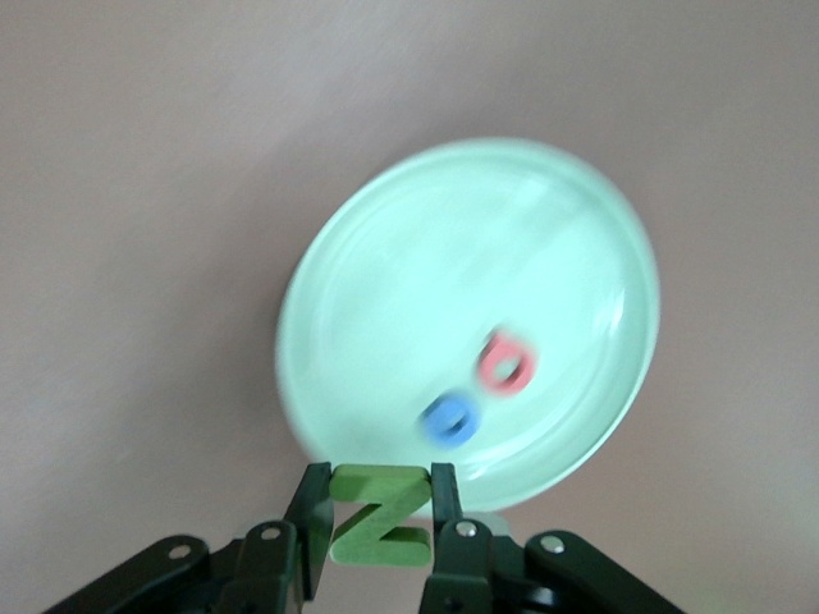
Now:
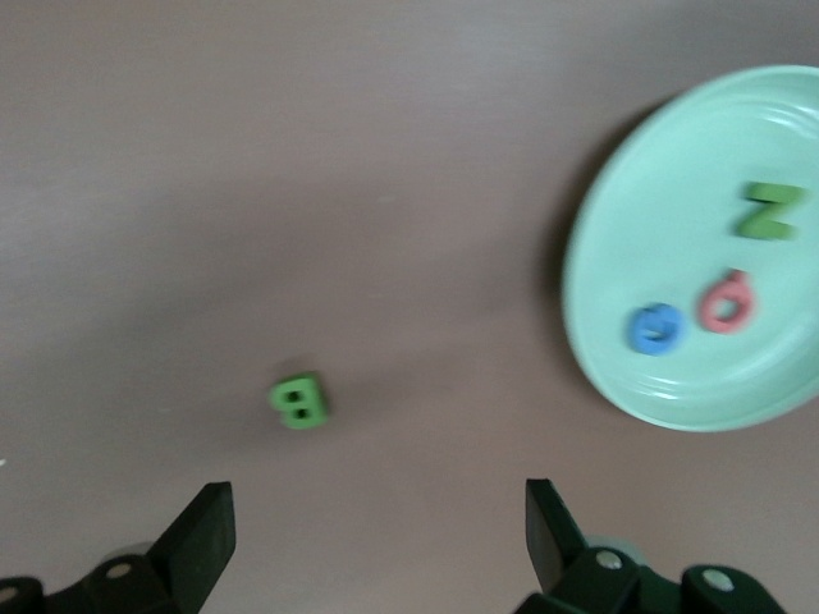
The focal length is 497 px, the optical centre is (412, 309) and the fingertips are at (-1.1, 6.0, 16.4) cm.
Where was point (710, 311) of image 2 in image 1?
[495, 375]
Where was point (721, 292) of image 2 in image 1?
[495, 354]
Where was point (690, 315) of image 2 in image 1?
[477, 388]
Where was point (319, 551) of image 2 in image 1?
out of view
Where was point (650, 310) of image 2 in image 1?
[436, 406]
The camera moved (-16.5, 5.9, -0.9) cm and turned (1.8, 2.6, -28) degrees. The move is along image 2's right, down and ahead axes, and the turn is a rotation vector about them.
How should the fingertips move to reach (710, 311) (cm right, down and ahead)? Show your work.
In image 1: (495, 375)
Lens distortion: small
With the camera's turn undone = (495, 375) rotated by (-1.8, -2.6, 28) degrees = (429, 416)
Disparity in x = 429 − 710 = -281 px
Pixels from centre = 429 − 412 = 17 px
Depth = (focal length × move right − pixels from centre × move ahead) / disparity = (497 × (-16.5) − 17 × (-0.9)) / (-281) = (-8200.5 − (-15.3)) / (-281) = -8185.2 / (-281) = 29.1 cm
Right of the camera ≈ 17.7 cm
Down from the camera ≈ 0.1 cm
Offset = (right, down, depth) − fingertips = (17.7, 0.1, 29.1) − (-1.1, 6.0, 16.4) = (18.8, -5.9, 12.7) cm
Would closing now pinch that exact spot? no
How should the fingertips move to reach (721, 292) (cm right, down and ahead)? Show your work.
In image 1: (495, 354)
Lens distortion: small
With the camera's turn undone = (495, 354) rotated by (-1.8, -2.6, 28) degrees = (439, 397)
Disparity in x = 439 − 721 = -282 px
Pixels from centre = 439 − 412 = 27 px
Depth = (focal length × move right − pixels from centre × move ahead) / disparity = (497 × (-16.5) − 27 × (-0.9)) / (-282) = (-8200.5 − (-24.3)) / (-282) = -8176.2 / (-282) = 29.0 cm
Right of the camera ≈ 18.2 cm
Down from the camera ≈ -1.0 cm
Offset = (right, down, depth) − fingertips = (18.2, -1.0, 29.0) − (-1.1, 6.0, 16.4) = (19.3, -7.0, 12.6) cm
Would closing now pinch that exact spot? no
